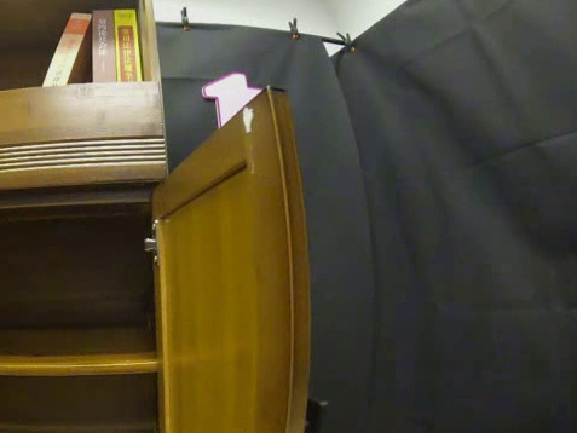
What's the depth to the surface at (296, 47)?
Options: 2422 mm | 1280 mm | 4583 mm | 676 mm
1280 mm
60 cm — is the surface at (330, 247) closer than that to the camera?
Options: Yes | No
No
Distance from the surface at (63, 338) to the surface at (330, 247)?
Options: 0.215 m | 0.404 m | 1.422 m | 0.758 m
0.758 m
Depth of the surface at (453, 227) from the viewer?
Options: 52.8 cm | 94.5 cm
94.5 cm
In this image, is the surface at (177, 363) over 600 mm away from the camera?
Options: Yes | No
No
